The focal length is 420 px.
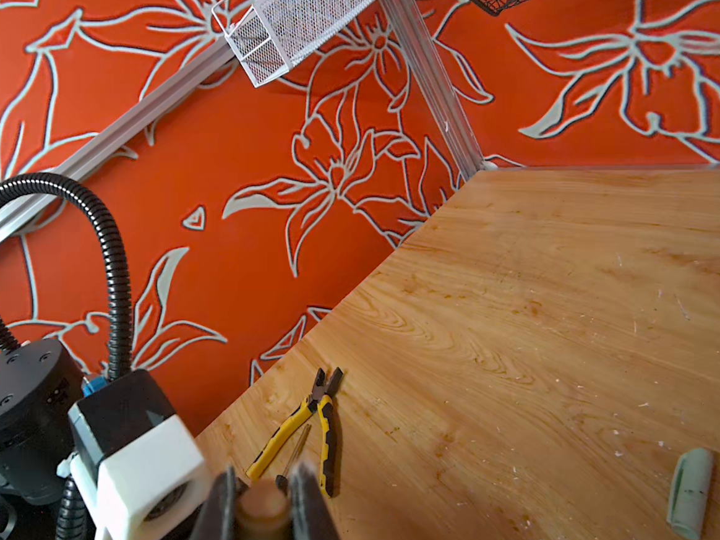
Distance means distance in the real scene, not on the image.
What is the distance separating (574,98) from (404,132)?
0.260m

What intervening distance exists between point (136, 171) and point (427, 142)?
538mm

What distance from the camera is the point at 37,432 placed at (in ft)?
0.570

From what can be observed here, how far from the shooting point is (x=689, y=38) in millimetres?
533

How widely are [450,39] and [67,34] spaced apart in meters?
0.601

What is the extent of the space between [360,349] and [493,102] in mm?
455

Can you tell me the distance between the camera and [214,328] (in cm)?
67.6

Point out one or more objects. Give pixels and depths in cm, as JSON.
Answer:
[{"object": "tan cap", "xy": [263, 513], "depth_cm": 7.6}]

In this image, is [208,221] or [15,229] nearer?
[15,229]

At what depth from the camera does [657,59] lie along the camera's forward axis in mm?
566

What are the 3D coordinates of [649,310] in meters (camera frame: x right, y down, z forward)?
(0.262, 0.034, 0.467)

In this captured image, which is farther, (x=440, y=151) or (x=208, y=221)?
(x=440, y=151)

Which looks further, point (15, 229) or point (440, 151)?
point (440, 151)

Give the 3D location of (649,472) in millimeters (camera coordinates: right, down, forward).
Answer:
(202, 137, 365)

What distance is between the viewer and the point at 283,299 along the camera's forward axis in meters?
0.736

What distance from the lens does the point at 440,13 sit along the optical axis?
2.349 ft

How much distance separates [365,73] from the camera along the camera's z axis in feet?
2.442

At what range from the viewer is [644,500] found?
0.352 meters
